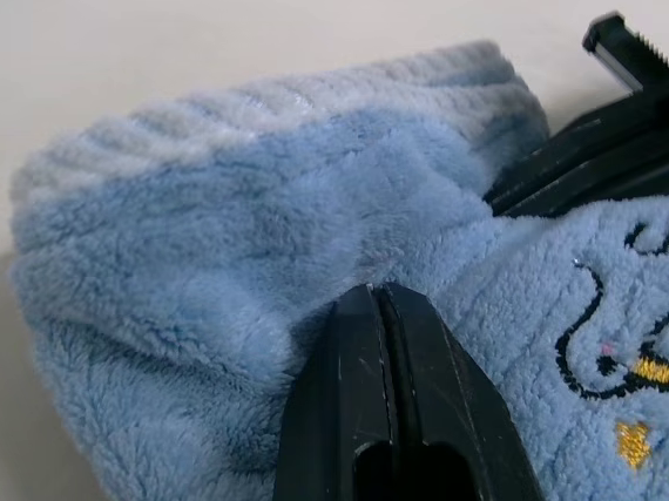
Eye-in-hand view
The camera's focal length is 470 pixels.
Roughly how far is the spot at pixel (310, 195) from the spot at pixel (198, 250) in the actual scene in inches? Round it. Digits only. 1
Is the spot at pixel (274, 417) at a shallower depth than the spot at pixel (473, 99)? Yes.
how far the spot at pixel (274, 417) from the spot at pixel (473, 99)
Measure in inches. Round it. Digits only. 4
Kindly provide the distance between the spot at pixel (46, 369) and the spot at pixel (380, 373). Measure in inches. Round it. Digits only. 2
